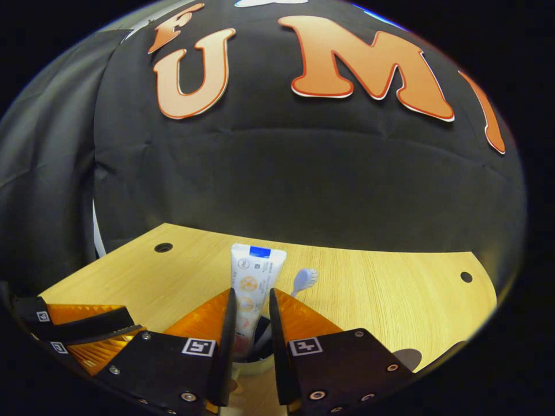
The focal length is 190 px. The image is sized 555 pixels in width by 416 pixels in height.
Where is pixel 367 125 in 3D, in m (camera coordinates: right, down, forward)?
(0.174, -0.172, 0.285)

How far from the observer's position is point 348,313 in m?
0.222

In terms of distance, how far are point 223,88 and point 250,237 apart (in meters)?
0.427

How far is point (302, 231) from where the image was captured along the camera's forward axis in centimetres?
42.6

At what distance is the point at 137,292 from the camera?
245mm

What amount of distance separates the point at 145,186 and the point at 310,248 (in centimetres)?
51.6

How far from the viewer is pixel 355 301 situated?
0.807 ft

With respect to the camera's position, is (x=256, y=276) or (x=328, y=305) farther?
(x=328, y=305)

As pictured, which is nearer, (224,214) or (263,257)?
(263,257)

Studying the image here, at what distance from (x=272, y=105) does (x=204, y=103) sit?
0.549 ft

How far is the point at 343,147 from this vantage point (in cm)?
32.0

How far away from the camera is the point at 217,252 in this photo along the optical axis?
1.355ft

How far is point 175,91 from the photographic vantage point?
0.341 meters

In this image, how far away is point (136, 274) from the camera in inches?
11.61

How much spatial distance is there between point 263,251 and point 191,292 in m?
0.229

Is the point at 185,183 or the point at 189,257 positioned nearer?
the point at 189,257

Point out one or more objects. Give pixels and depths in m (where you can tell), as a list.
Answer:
- cup [247,360]
- white toothpaste tube [250,277]: 0.141 m
- light wooden table [385,289]: 0.266 m
- small brown coaster [406,358]

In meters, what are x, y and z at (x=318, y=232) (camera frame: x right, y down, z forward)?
(0.095, 0.063, 0.416)
